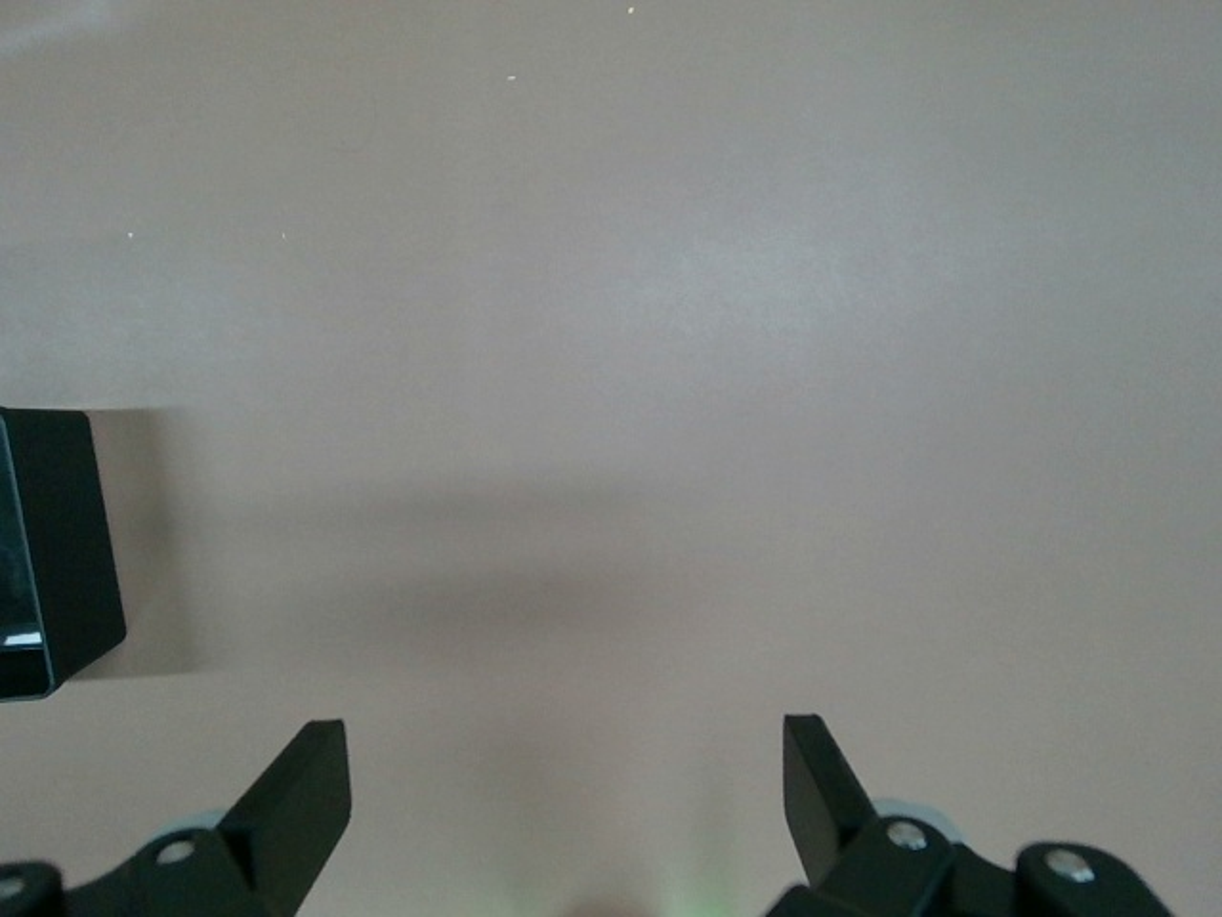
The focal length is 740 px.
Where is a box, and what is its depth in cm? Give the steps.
Pixel: (50, 554)
Edges: (63, 411), (63, 682)
Size in pixels = 682 − 411 = 271 px
True size ≈ 22.8 cm
Depth = focal length × true size ÷ size in pixels = 740 × 22.8 ÷ 271 = 62.3 cm
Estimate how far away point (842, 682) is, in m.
0.680
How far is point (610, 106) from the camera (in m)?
0.624
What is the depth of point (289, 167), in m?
0.641
